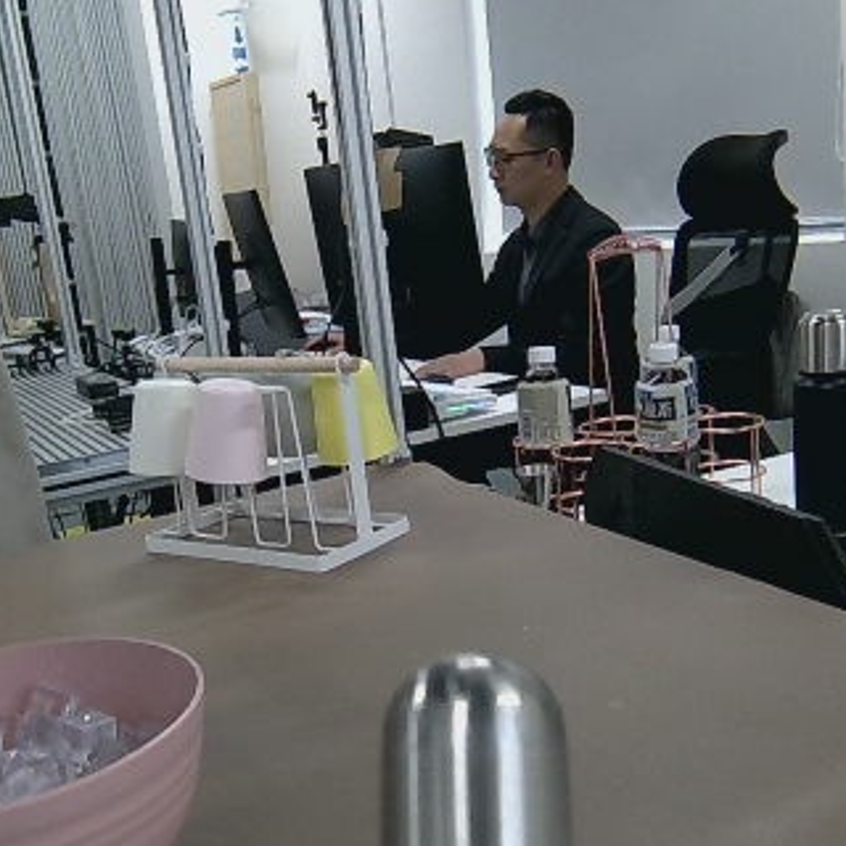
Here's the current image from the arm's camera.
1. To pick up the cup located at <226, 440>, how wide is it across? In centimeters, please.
6.8 cm, roughly.
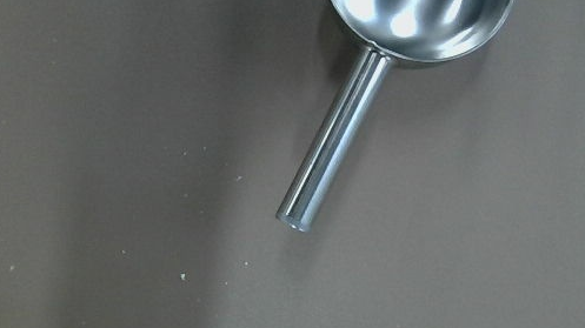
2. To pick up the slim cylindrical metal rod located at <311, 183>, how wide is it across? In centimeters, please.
1.7 cm, roughly.
